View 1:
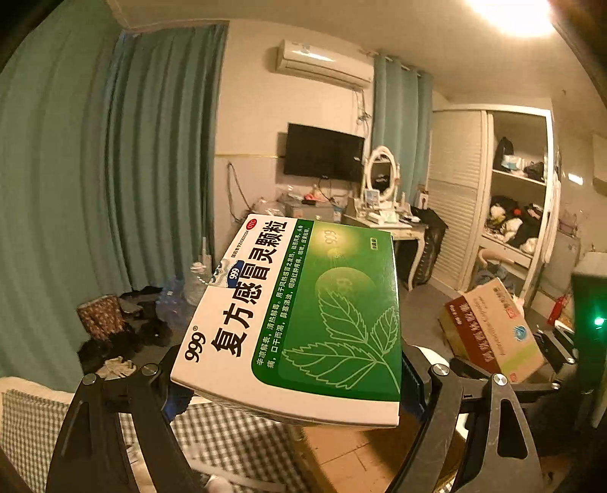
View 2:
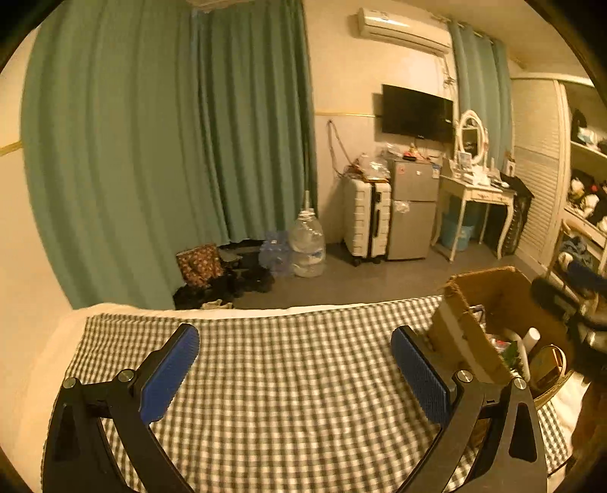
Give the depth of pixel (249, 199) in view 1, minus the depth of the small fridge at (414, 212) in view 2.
0.25 m
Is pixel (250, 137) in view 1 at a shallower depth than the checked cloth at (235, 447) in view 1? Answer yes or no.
no
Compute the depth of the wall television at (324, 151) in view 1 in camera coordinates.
1.76 m
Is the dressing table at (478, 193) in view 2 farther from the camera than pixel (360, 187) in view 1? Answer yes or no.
no
